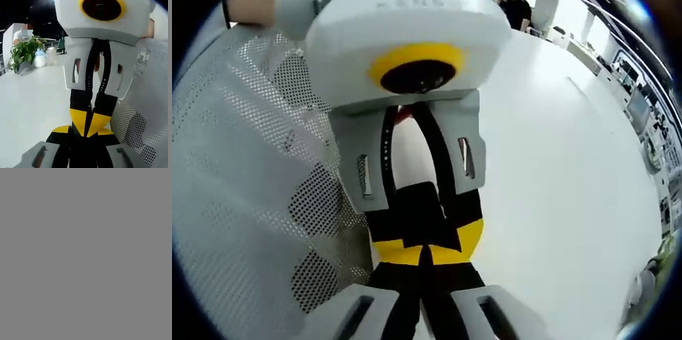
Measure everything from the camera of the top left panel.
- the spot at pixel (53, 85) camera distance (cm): 25.6
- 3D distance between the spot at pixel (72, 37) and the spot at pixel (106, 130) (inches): 4.8
